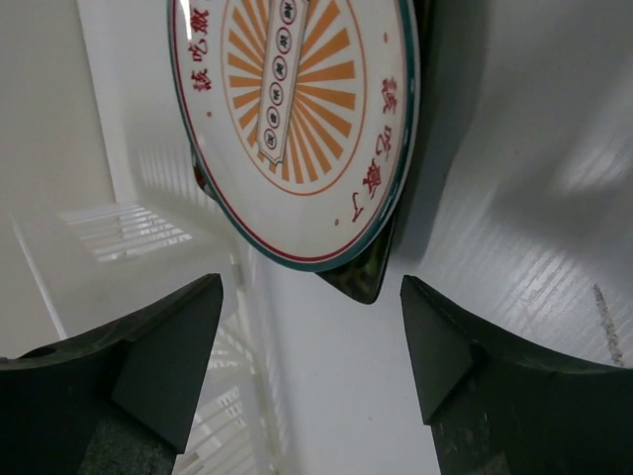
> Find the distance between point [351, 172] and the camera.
approximately 188 mm
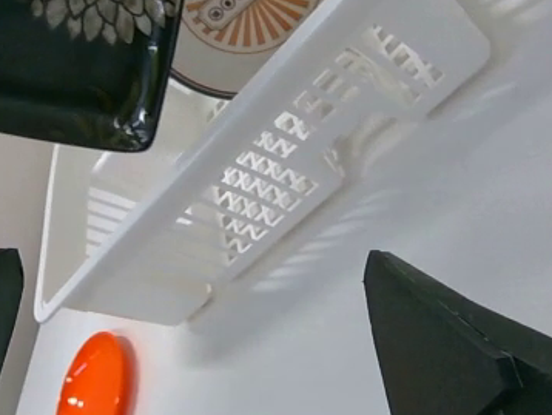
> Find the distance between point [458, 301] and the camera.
approximately 114 mm
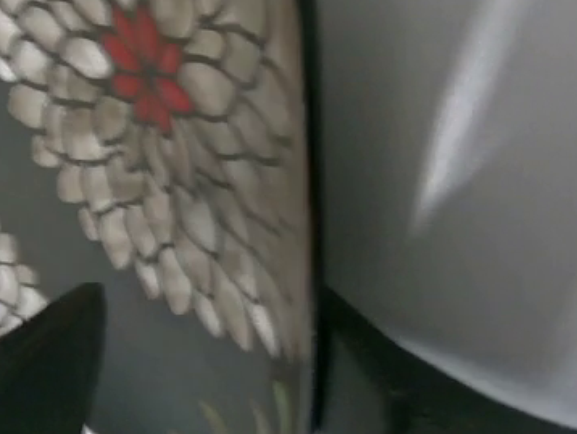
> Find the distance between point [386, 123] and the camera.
approximately 115 mm
